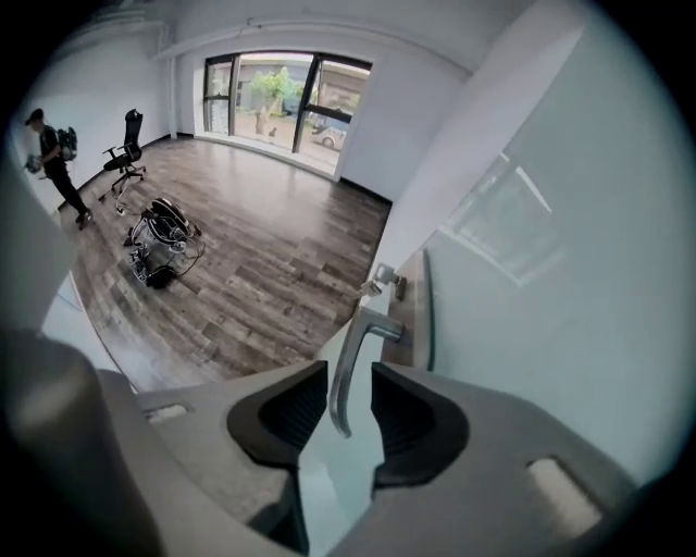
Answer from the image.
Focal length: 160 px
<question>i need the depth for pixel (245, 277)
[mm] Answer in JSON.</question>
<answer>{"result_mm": 1162}</answer>
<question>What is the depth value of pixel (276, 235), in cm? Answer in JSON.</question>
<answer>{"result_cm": 147.5}</answer>
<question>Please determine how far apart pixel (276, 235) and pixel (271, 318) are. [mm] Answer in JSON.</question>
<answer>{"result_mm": 812}</answer>
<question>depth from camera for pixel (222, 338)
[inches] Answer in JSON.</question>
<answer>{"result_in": 35.1}</answer>
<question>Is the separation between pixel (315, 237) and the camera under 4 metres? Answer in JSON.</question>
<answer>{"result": true}</answer>
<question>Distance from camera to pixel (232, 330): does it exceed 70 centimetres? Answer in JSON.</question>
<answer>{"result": true}</answer>
